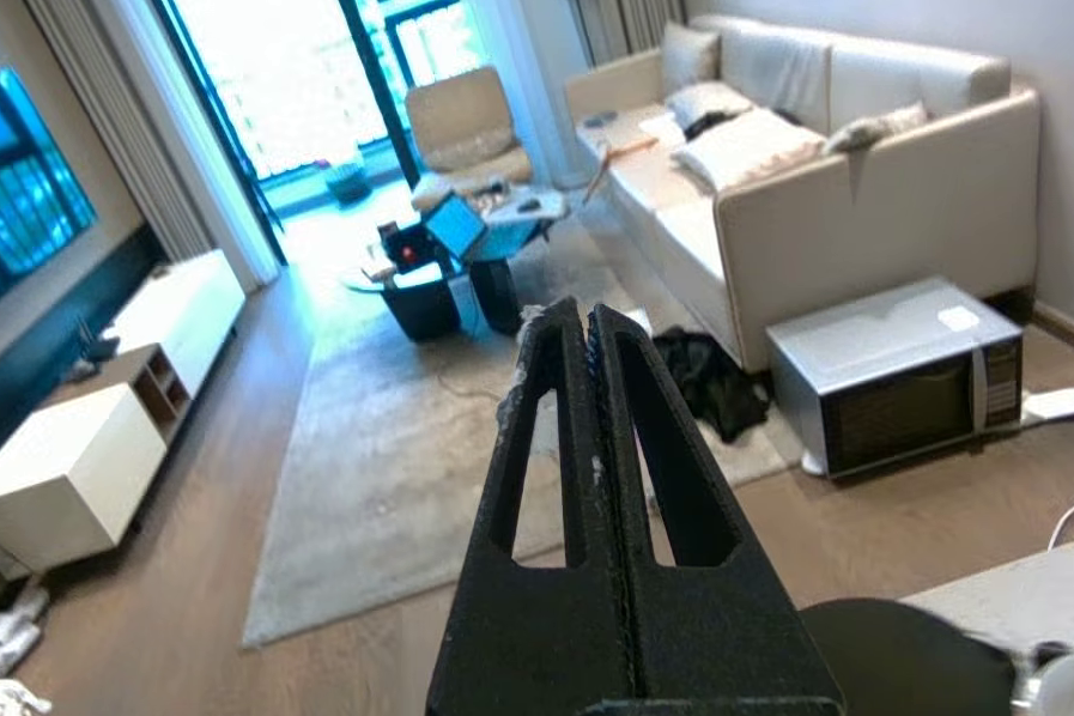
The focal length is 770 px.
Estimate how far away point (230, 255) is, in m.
4.430
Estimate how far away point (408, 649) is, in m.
1.883
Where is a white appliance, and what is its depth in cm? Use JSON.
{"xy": [897, 365], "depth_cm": 171.7}
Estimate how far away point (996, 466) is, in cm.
171.8
